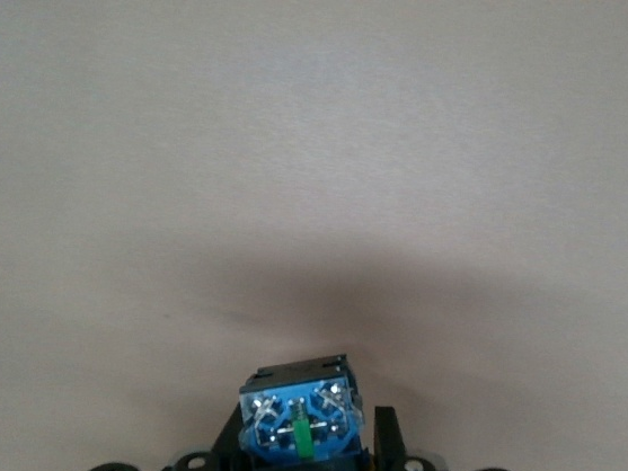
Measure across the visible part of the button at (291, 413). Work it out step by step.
True size: about 3.6 cm
Opposite edges: (243, 421), (360, 404)
Size in the image = sqrt((360 - 243)^2 + (421 - 404)^2) = 118 px
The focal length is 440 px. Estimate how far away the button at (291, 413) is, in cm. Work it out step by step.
Depth = focal length * true size / size in the image = 440 * 3.6 / 118 = 13.4 cm
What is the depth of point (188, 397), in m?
0.200
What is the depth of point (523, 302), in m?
0.189
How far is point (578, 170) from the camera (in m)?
0.180
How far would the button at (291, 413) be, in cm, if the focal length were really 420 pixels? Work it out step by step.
Depth = focal length * true size / size in the image = 420 * 3.6 / 118 = 12.8 cm
